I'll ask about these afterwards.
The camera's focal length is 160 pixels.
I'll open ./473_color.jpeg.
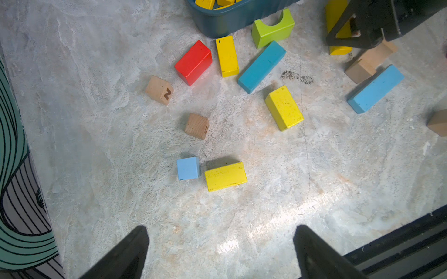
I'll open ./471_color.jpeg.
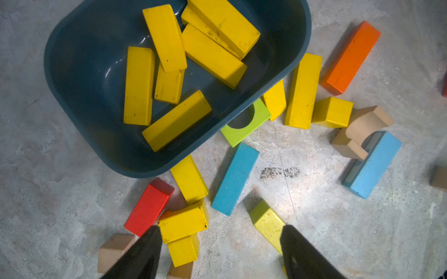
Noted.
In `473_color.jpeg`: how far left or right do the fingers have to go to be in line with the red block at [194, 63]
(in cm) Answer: 4.3cm left
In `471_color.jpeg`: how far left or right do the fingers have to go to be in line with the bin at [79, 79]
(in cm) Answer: 15.6cm left
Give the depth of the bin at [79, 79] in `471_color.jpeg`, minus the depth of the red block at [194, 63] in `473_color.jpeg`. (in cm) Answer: -7.4cm
